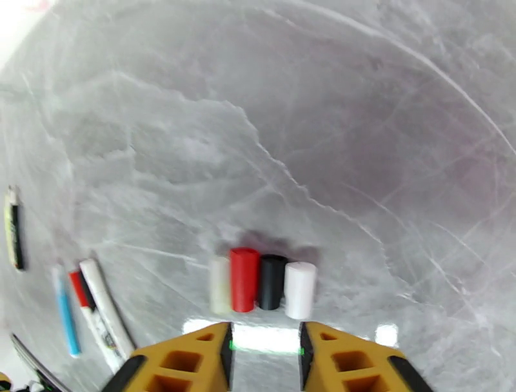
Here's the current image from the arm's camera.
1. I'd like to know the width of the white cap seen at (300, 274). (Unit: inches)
Approximately 0.7 inches
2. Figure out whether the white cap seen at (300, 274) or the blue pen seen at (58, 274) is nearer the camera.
The white cap
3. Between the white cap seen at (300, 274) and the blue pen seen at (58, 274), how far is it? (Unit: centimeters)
Approximately 27.1 centimeters
